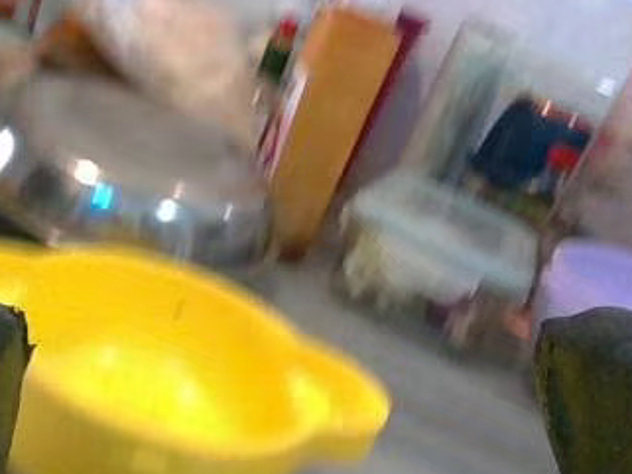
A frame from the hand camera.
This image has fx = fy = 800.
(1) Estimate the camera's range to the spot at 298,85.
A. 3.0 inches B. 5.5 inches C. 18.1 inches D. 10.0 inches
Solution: C
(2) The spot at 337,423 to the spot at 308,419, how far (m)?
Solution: 0.009 metres
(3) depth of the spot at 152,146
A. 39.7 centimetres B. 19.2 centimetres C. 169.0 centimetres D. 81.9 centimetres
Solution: A
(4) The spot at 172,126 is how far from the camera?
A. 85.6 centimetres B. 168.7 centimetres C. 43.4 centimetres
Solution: C
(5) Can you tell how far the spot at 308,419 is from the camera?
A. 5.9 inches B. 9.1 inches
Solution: B
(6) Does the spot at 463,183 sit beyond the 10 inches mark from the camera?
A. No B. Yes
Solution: B
